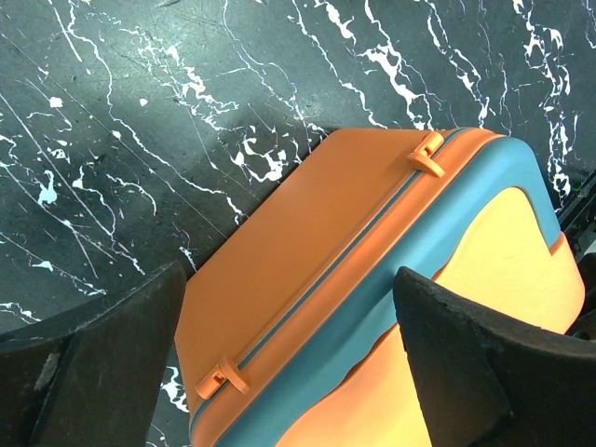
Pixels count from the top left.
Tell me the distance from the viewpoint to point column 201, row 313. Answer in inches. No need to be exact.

9

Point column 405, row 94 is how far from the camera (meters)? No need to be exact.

0.31

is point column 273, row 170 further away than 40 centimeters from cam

No.

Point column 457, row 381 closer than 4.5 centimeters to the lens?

No.

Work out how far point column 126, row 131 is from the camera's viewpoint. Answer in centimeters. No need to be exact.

23

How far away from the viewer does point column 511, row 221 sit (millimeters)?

165

